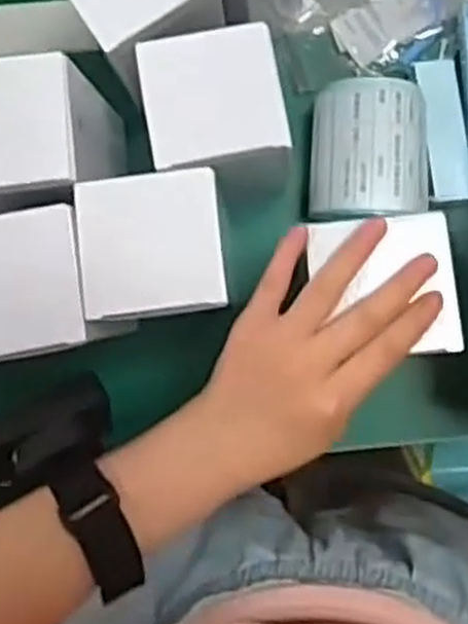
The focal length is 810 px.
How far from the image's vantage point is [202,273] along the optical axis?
16.34 inches

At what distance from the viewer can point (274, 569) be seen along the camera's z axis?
1.507 feet

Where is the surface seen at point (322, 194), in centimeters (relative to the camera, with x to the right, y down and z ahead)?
(5.8, -7.8, 52.2)

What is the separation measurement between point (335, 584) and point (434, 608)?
0.052 metres

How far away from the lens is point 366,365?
0.398 m

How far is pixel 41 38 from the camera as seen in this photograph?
69.2cm

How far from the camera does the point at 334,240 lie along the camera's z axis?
0.409 meters

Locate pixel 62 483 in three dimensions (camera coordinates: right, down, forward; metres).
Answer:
(-0.079, 0.076, 0.408)

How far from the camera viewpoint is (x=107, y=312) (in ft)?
1.371

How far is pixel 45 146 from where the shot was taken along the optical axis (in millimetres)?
422

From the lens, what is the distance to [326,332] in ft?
1.324

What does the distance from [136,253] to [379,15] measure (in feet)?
0.927

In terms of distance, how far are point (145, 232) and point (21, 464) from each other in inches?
4.79

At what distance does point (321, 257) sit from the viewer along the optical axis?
1.347ft

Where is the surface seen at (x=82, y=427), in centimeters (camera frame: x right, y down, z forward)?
(-7.3, 5.3, 42.0)
